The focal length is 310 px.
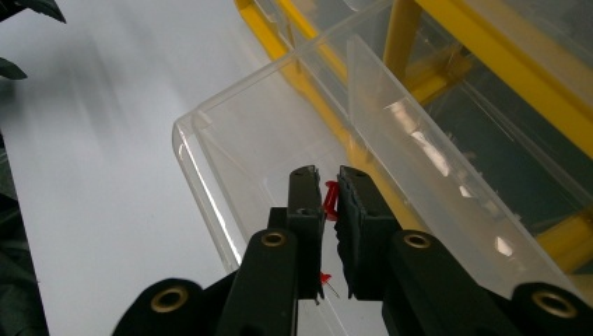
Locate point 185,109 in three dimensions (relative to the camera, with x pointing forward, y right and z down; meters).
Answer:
(0.357, -0.131, -0.068)

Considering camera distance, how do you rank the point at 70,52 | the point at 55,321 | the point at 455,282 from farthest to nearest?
the point at 70,52 → the point at 55,321 → the point at 455,282

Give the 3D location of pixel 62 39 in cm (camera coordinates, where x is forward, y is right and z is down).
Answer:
(43.3, -33.6, -18.3)

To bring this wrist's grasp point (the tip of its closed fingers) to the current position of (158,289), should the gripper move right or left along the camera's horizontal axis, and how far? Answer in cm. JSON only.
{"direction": "left", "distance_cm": 3.5}

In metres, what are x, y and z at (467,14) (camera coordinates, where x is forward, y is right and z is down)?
(0.090, 0.051, -0.046)

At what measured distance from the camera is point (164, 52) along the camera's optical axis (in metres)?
0.396

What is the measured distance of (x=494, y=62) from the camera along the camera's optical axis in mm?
90

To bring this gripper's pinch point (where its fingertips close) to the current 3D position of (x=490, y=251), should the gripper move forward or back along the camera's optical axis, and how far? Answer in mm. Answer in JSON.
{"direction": "forward", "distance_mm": 43}

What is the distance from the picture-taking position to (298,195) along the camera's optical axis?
0.289ft

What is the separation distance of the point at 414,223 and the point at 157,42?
0.387 m

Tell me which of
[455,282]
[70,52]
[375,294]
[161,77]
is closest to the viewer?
[455,282]

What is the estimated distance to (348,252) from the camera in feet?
0.275

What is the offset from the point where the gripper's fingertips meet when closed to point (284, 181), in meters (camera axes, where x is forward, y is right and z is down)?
(0.193, -0.020, 0.007)

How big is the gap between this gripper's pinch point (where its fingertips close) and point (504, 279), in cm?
11.5

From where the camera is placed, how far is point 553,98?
80mm

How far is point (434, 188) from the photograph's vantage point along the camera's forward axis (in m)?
0.173

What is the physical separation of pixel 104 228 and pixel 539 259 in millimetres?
361

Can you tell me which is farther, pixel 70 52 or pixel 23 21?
pixel 23 21

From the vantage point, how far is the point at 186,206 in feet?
1.028

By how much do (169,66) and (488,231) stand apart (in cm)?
38.3

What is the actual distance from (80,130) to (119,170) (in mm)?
85

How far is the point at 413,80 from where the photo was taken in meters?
0.184

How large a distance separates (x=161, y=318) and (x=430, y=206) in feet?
0.546

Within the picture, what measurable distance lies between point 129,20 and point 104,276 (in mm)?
345

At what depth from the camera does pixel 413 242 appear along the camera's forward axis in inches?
2.79

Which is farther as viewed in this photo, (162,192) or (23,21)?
(23,21)

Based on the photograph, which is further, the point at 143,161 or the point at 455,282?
the point at 143,161
